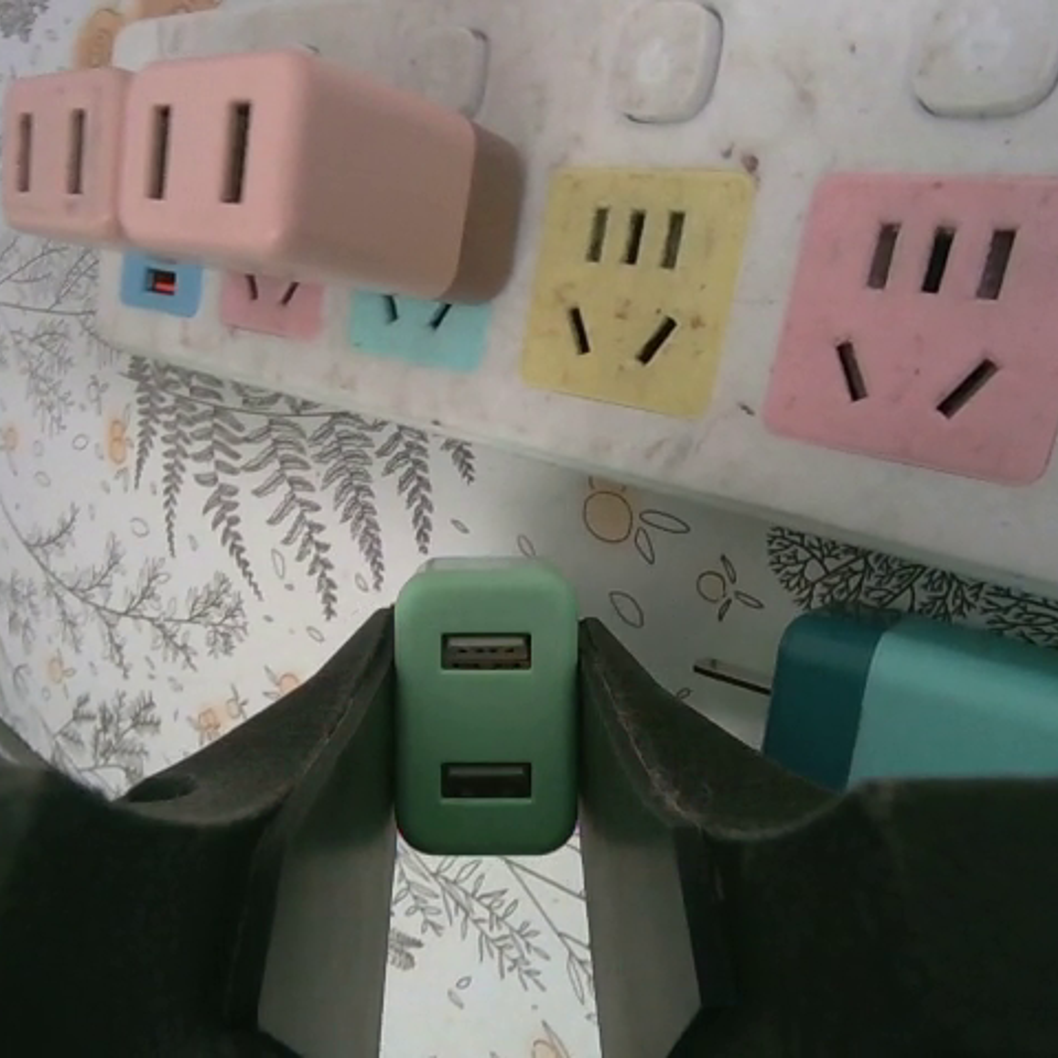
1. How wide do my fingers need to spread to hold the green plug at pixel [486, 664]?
About 2.5cm.
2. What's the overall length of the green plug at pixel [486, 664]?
Around 4.1cm long.
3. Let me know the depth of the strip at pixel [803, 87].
Maybe 11.0cm.
